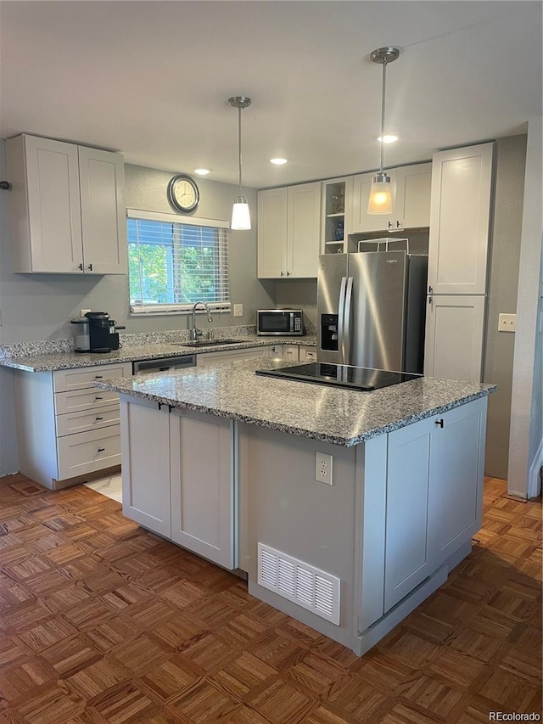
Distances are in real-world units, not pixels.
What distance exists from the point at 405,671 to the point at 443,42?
8.10 feet

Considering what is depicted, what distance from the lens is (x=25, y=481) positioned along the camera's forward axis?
371 centimetres

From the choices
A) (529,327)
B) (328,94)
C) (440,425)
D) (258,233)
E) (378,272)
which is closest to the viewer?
(440,425)

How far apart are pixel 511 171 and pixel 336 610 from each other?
3.06 metres

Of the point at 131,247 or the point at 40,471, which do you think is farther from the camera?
the point at 131,247

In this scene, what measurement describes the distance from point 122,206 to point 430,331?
8.32ft

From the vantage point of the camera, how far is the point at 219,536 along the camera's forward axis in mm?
2361

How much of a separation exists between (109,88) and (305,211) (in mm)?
2608

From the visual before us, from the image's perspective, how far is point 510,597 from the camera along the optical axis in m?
2.31

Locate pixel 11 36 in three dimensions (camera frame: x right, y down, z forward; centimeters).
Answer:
(-105, -131, 211)

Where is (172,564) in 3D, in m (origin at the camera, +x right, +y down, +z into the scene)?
(-0.49, 1.00, 2.58)

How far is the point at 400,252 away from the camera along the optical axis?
12.8 feet

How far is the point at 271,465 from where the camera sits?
84.4 inches

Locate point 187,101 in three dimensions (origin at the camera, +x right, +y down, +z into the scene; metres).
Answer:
(-0.46, -1.41, 2.83)

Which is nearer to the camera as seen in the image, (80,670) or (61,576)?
(80,670)

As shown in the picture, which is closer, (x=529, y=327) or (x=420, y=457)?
(x=420, y=457)

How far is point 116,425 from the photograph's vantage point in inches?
148

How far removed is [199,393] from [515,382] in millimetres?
2177

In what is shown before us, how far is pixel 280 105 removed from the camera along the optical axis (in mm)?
2885

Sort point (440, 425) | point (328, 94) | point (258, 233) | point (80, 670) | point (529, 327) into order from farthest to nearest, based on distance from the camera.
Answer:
point (258, 233) → point (529, 327) → point (328, 94) → point (440, 425) → point (80, 670)

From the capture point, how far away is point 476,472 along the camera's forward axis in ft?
8.54

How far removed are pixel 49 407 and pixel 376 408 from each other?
233cm

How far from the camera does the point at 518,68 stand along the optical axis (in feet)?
8.01
